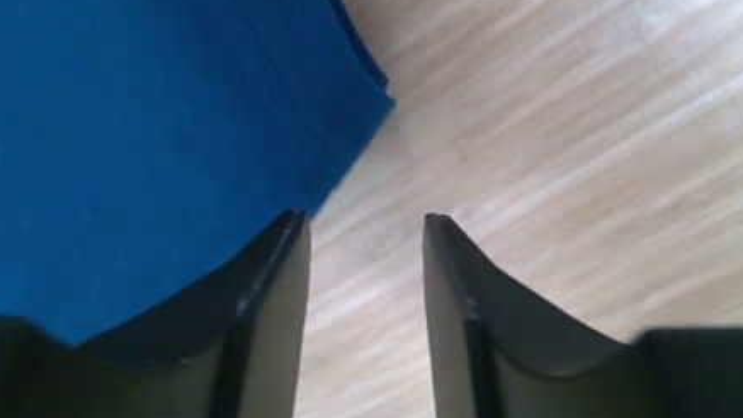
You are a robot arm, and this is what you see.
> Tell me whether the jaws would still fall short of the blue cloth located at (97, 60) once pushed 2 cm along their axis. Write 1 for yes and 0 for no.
1
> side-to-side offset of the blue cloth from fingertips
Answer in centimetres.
I'd say 6.4 cm left.
